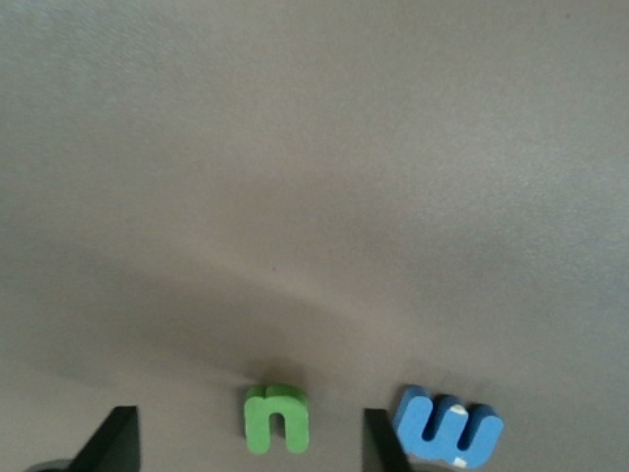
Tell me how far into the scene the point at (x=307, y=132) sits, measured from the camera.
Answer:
About 16.9 cm.
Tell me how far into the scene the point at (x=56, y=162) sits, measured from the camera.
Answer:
About 16.8 cm.
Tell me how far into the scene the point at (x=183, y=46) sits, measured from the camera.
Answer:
About 16.2 cm.
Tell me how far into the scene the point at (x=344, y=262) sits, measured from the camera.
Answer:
About 17.9 cm.
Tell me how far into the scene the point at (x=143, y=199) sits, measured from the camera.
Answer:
About 17.1 cm.
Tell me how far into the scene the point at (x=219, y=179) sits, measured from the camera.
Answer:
About 17.1 cm.
